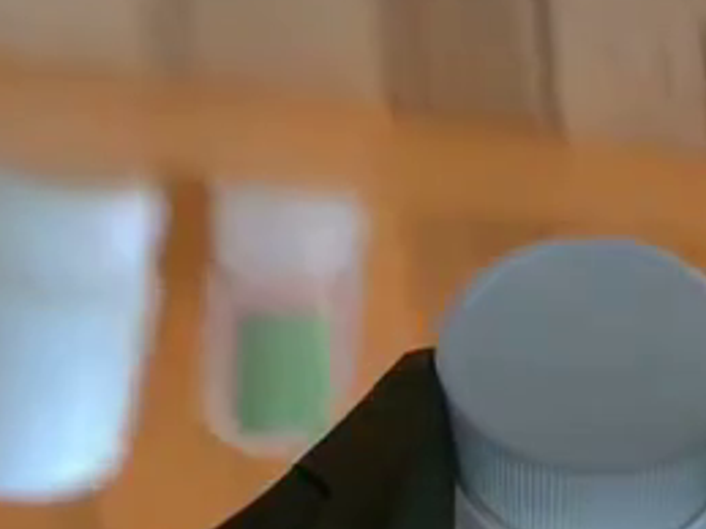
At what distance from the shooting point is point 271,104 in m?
0.203

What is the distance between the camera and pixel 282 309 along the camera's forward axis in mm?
189

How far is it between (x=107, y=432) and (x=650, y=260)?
145 millimetres

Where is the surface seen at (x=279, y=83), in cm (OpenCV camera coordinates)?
(-1.5, -4.0, 20.0)

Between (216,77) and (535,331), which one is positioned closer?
(535,331)

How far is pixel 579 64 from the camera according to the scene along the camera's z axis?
0.642 feet

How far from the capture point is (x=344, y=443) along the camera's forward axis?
8.1 cm

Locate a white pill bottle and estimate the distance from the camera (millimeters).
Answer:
(592, 459), 83 millimeters

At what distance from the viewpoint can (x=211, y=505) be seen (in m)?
0.246

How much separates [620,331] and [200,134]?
13.5 cm

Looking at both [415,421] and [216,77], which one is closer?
[415,421]

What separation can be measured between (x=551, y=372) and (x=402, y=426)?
17mm

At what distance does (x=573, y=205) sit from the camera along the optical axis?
209mm

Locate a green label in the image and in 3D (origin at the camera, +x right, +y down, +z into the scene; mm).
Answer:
(282, 334), at (-14, 14, 191)

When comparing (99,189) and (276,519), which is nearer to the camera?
(276,519)

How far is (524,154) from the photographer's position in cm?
20.5

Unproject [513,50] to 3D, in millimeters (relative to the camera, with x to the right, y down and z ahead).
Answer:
(36, -48, 195)

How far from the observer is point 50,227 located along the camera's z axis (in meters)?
0.181

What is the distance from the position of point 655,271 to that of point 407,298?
0.415 feet
